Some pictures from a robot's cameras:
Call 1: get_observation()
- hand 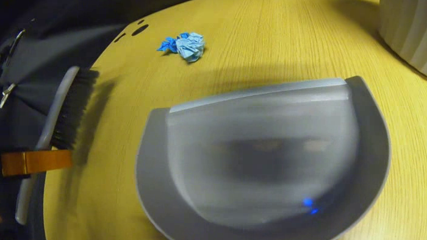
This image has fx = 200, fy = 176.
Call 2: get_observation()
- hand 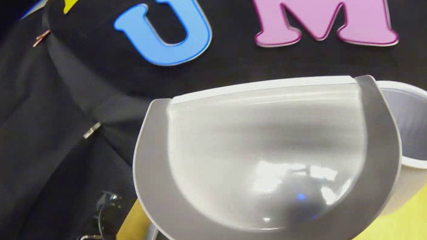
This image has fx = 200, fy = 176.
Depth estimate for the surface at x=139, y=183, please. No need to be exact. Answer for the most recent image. 5 inches
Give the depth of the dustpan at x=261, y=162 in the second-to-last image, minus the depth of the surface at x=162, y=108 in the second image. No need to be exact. -2 inches
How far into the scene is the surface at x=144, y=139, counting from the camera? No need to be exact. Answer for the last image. 6 inches
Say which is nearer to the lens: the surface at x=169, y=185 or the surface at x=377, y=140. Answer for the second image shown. the surface at x=377, y=140
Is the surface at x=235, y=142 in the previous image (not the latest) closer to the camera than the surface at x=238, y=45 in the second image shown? yes
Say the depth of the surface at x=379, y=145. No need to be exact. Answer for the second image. 4 inches
